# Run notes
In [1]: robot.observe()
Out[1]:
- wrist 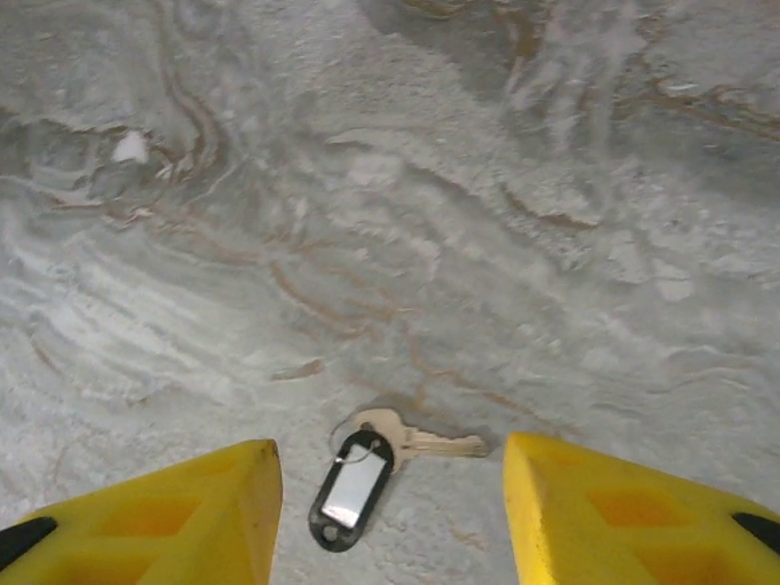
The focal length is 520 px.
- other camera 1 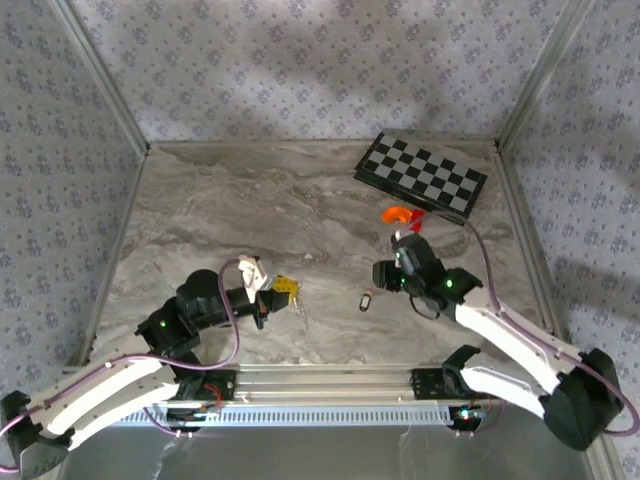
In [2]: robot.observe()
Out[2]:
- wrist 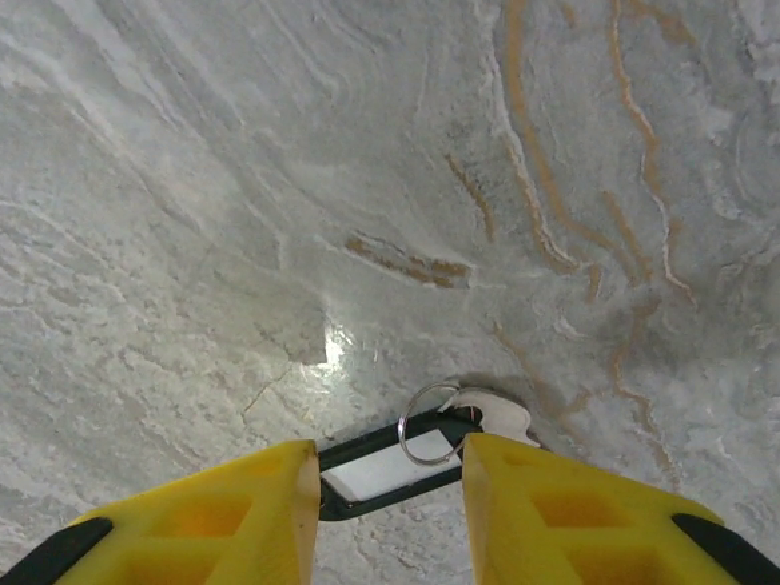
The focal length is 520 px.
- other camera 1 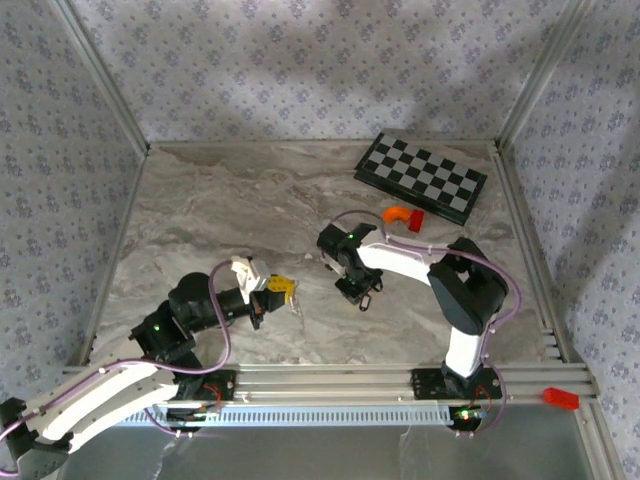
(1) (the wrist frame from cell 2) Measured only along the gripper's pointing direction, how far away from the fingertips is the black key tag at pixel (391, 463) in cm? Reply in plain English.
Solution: Projected onto the approach axis, the distance from the fingertips to the black key tag at pixel (391, 463) comes to 1.9 centimeters.
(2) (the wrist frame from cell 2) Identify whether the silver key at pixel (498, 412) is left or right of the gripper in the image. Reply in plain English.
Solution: The silver key at pixel (498, 412) lies to the gripper's right.
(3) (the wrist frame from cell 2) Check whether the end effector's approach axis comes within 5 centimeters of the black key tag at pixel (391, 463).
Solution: yes
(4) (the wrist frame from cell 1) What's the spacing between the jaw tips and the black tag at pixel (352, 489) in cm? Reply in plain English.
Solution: The Euclidean distance from the gripper fingertips to the black tag at pixel (352, 489) is 12.2 centimeters.
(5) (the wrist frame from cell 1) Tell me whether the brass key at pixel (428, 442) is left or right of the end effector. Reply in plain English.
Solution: The lateral correction needed for the brass key at pixel (428, 442) is to the right.
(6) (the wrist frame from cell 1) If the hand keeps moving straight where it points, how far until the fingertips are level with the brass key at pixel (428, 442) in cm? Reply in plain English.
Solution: The along-axis distance from the fingertips to the brass key at pixel (428, 442) works out to 8.1 centimeters.
